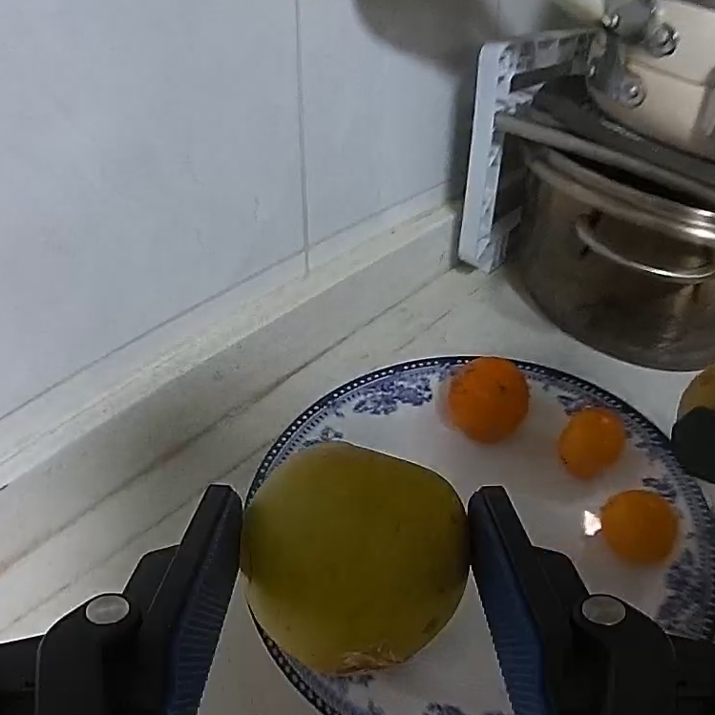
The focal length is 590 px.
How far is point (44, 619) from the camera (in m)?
0.20
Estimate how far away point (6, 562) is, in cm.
21.9
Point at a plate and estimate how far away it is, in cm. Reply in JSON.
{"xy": [443, 711], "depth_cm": 17.5}
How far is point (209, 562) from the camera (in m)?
0.09
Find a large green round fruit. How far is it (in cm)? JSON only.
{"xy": [352, 557], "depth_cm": 9.4}
